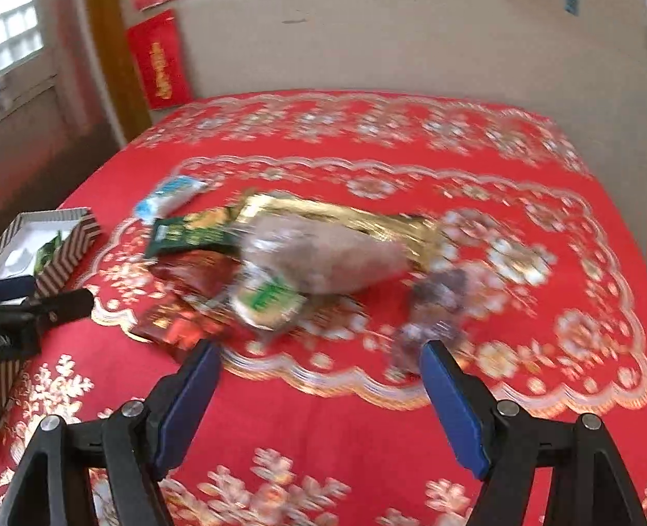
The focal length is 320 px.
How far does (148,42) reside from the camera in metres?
0.56

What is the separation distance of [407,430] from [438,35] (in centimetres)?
62.2

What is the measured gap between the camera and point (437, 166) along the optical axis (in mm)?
355

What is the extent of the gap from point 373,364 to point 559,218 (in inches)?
10.45

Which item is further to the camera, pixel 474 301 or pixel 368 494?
pixel 474 301

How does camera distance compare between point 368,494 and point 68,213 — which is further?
point 68,213

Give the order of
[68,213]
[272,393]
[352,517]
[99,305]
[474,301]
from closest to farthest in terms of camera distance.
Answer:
[352,517] < [272,393] < [474,301] < [99,305] < [68,213]

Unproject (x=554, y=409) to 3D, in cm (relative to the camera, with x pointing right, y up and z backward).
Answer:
(15.5, -9.9, -15.5)

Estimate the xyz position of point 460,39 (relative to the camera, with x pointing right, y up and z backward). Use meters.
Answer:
(0.259, 0.419, -0.449)

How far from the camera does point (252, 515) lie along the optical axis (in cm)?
13.6

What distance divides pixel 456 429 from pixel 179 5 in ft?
2.74

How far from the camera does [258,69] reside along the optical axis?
0.59m

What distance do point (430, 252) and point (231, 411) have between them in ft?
0.63

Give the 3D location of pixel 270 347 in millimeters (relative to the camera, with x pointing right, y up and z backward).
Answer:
(-37, -58, -214)

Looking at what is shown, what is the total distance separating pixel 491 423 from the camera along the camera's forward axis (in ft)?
0.23

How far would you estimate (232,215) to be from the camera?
0.29 metres

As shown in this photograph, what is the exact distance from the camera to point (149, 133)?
1.794 feet

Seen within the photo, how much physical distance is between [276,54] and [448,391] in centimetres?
68.1

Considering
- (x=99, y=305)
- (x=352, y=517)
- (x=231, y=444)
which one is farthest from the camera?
(x=99, y=305)

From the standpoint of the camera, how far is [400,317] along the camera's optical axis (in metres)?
0.22

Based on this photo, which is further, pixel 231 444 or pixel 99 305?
pixel 99 305

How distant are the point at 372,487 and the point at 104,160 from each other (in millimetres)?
883

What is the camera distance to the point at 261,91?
626 millimetres
